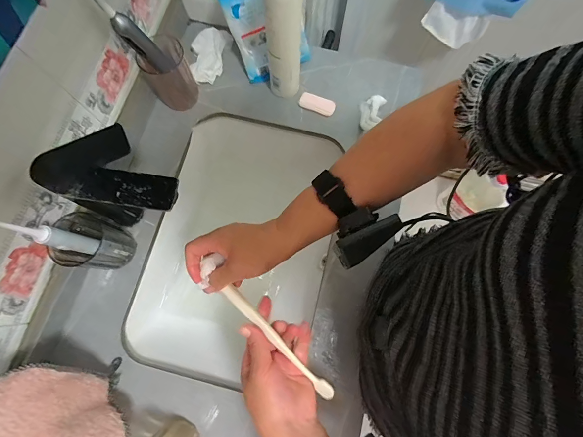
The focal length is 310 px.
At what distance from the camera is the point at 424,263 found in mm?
336

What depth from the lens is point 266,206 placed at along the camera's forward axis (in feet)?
1.978

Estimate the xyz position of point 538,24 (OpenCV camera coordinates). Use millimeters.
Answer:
(511, -402, 634)

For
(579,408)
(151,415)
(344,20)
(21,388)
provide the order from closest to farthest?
(579,408) → (21,388) → (151,415) → (344,20)

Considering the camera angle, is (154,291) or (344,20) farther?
(344,20)

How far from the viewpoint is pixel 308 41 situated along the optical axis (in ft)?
1.812

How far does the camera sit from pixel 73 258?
0.401 m

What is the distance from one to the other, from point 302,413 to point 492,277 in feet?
0.719

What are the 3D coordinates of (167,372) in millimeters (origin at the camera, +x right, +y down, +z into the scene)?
(-184, 227, 452)

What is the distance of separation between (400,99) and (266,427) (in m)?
0.552

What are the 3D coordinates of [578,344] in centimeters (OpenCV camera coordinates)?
(14.6, 6.4, 15.6)

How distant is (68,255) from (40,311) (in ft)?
0.339

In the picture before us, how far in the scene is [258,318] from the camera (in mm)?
356

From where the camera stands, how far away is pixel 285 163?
574 millimetres

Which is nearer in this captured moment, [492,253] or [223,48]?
[492,253]

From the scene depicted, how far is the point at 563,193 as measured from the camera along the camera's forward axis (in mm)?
184

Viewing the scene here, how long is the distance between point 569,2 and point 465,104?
1.962ft

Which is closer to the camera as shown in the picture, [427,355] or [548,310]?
[548,310]

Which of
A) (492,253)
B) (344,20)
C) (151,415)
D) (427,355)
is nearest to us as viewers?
(492,253)

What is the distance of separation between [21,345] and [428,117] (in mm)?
570

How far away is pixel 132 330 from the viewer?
0.500 meters

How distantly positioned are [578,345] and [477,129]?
6.48 inches

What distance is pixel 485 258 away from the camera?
0.210 m
